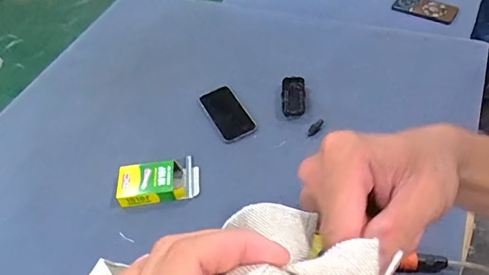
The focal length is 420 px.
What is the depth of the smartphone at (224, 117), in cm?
94.3
